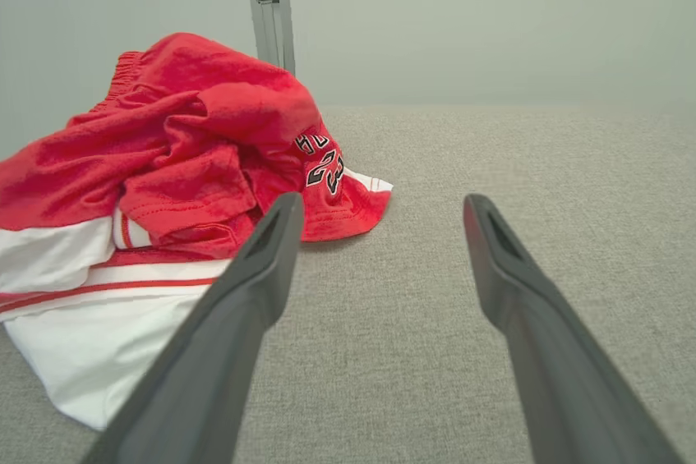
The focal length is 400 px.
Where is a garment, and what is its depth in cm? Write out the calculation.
Location: (156, 164)
Edge pixels: (10, 339), (308, 91)
Size in pixels = √((308 - 10)² + (339 - 91)²) = 388 px
True size ≈ 20.1 cm
Depth = focal length × true size / size in pixels = 400 × 20.1 / 388 = 20.7 cm
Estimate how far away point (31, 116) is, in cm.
71.9
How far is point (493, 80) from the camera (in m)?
0.76
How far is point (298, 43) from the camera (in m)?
0.69
